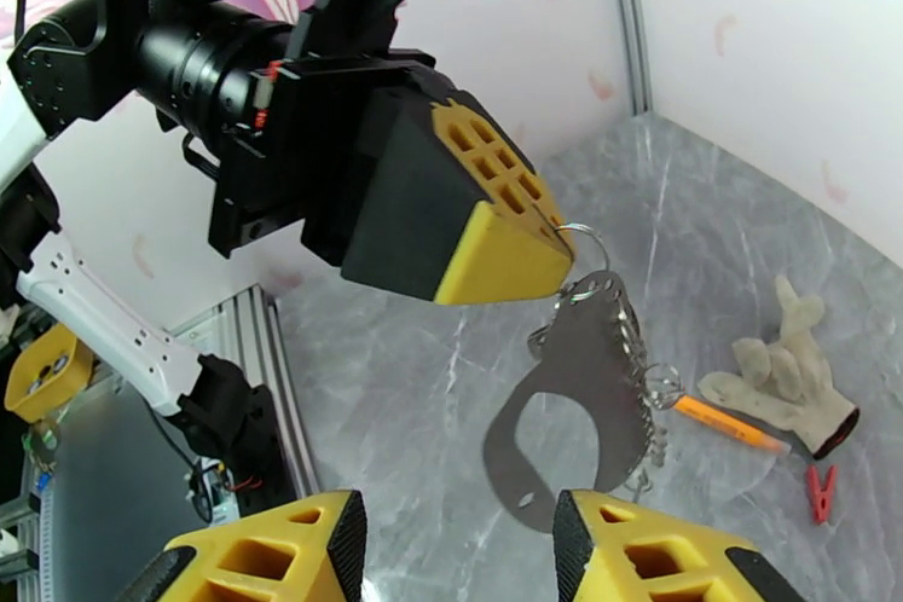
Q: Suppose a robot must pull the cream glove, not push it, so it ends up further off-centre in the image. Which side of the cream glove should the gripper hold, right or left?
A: right
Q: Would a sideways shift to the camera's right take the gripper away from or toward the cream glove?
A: toward
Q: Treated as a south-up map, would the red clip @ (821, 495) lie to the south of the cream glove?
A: no
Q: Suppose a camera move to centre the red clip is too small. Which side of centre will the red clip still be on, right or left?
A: right
